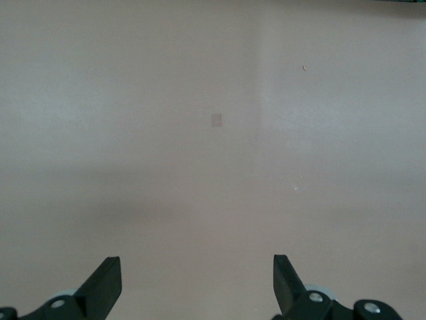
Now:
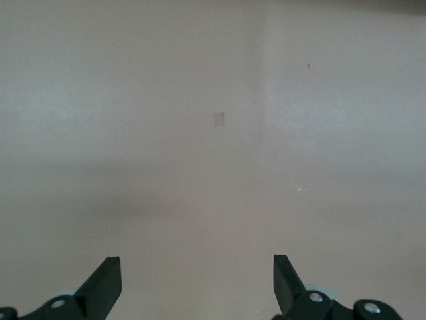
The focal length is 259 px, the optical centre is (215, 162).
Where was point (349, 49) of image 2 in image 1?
[343, 51]
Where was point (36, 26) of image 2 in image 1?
[38, 32]
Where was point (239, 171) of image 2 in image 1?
[237, 171]
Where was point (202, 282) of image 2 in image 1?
[201, 281]
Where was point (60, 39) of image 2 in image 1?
[61, 43]
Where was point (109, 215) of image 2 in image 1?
[109, 216]
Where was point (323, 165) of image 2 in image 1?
[319, 164]
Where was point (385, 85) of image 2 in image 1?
[378, 85]
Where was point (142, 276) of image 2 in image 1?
[141, 276]
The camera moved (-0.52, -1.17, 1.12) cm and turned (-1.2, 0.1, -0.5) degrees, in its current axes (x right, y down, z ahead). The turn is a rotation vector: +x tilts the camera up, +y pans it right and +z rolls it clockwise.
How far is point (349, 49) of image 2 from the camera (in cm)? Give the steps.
In image 1: (343, 51)
Lens distortion: small
Corrected for the turn = (343, 51) rotated by (1.2, -0.1, 0.5) degrees = (345, 46)
Parallax in x = 345 − 349 = -4 px, too small to triangulate
Estimated depth ≈ 55.7 cm
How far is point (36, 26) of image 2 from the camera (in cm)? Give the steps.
In image 1: (38, 32)
Lens distortion: small
Corrected for the turn = (38, 32) rotated by (1.2, -0.1, 0.5) degrees = (37, 23)
Parallax in y = 23 − 26 = -3 px, too small to triangulate
Estimated depth ≈ 53.3 cm
